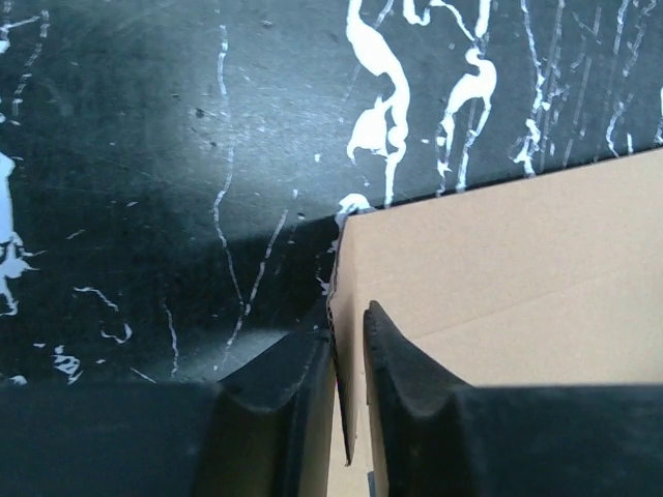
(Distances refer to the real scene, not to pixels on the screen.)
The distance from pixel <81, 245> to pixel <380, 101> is 108 mm.
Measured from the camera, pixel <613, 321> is 237 mm away.
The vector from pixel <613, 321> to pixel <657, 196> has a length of 71 mm.
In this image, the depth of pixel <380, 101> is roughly 159 mm.
